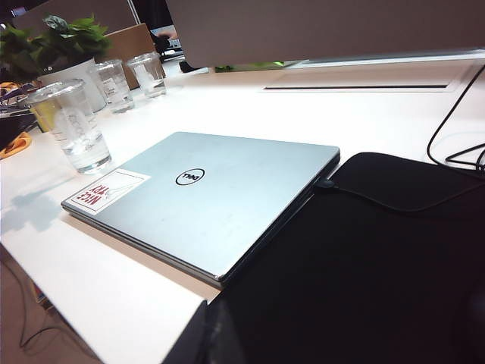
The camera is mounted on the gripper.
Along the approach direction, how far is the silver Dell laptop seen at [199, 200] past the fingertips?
around 262 mm
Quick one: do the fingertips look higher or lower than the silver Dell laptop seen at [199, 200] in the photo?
lower
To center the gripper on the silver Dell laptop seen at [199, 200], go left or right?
left
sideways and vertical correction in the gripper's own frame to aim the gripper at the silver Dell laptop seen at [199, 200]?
left 51 mm and down 144 mm
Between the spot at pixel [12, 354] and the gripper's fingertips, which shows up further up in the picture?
the gripper's fingertips
